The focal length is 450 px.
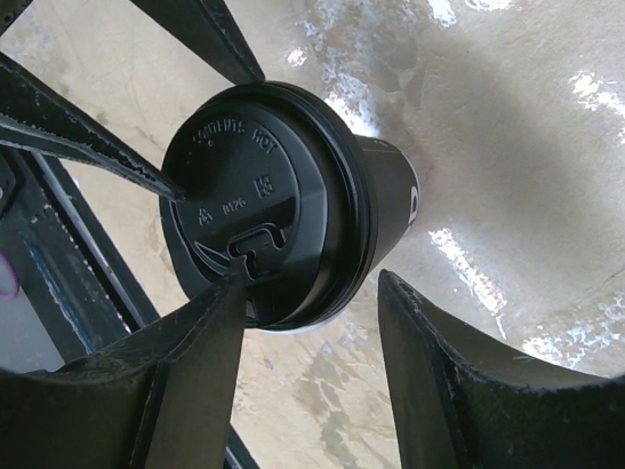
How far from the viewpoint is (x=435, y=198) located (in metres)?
0.25

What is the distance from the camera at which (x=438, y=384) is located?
77 millimetres

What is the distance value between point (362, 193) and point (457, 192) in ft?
0.39

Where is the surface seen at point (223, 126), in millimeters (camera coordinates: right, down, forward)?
(-30, -37, 153)

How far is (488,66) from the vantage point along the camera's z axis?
0.22m

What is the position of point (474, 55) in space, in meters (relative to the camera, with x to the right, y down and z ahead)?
(0.082, -0.090, 0.223)

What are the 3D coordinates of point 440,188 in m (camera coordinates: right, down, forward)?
(0.070, -0.025, 0.244)

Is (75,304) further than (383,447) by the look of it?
Yes

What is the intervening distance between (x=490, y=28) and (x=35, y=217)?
43.4cm

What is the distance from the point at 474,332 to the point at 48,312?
47.5cm

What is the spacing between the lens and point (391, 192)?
189 mm

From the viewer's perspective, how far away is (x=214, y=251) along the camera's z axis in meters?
0.16

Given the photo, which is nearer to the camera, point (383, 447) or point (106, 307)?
point (383, 447)

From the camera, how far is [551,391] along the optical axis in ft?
0.14

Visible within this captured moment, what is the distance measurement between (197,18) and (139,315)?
0.31m

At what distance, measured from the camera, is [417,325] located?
9.6 cm

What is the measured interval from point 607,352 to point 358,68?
0.20m

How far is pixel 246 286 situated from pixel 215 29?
85mm

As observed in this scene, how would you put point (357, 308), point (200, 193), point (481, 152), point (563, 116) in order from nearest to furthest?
1. point (200, 193)
2. point (563, 116)
3. point (481, 152)
4. point (357, 308)

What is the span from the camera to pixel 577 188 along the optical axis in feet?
0.69

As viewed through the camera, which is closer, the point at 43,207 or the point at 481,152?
the point at 481,152

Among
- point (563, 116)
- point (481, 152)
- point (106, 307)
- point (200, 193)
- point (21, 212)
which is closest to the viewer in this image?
point (200, 193)

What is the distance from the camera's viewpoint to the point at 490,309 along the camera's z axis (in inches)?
9.57
